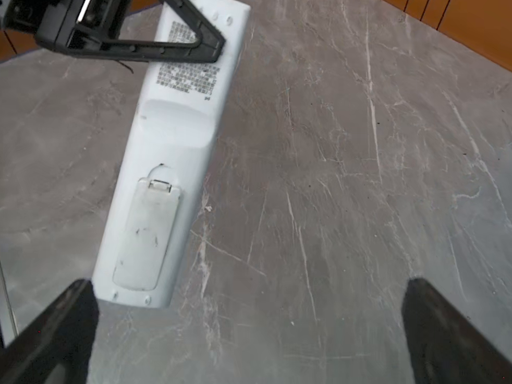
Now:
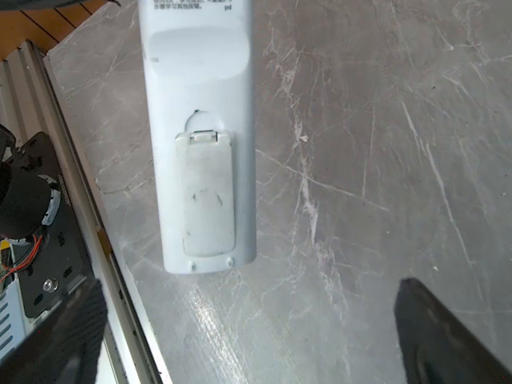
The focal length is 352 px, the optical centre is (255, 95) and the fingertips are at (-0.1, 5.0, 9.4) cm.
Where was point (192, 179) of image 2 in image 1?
[141, 217]
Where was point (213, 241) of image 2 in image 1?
[140, 276]
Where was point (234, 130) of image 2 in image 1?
[184, 187]
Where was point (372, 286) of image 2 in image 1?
[244, 336]
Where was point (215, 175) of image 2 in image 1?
[160, 219]
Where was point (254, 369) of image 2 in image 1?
out of view
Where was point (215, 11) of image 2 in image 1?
[197, 98]
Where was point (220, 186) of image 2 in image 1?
[160, 229]
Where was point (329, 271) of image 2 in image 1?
[211, 321]
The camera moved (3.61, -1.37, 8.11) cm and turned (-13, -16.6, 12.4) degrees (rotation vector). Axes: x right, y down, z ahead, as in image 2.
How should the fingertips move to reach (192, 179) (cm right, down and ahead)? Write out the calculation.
Match in image 1: (141, 217)
Lens distortion: small
Without the rotation = (141, 217) rotated by (13, 16.6, -12.4) degrees = (267, 139)
Shift in x = 267 - 192 = 75 px
Pixels from centre = 267 - 255 = 12 px
Depth = (focal length × move right - pixels from centre × move ahead) / shift = (352 × 3.61 - 12 × 8.11) / 75 = (1270.72 - 97.32) / 75 = 1173.4 / 75 = 15.6 cm
Right of the camera ≈ -2.8 cm
Down from the camera ≈ 3.5 cm
Offset = (right, down, depth) - fingertips = (-2.8, 3.5, 15.6) - (-0.1, 5.0, 9.4) = (-2.7, -1.5, 6.2) cm
Is that point where the fingertips would close? no
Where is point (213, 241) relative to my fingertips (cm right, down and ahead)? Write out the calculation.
Match in image 1: (140, 276)
Lens distortion: small
Without the rotation = (140, 276) rotated by (13, 16.6, -12.4) degrees = (279, 187)
Shift in x = 279 - 213 = 66 px
Pixels from centre = 279 - 255 = 24 px
Depth = (focal length × move right - pixels from centre × move ahead) / shift = (352 × 3.61 - 24 × 8.11) / 66 = (1270.72 - 194.64) / 66 = 1076.08 / 66 = 16.3 cm
Right of the camera ≈ -1.9 cm
Down from the camera ≈ 6.4 cm
Offset = (right, down, depth) - fingertips = (-1.9, 6.4, 16.3) - (-0.1, 5.0, 9.4) = (-1.8, 1.4, 6.9) cm
Is that point where the fingertips would close? no
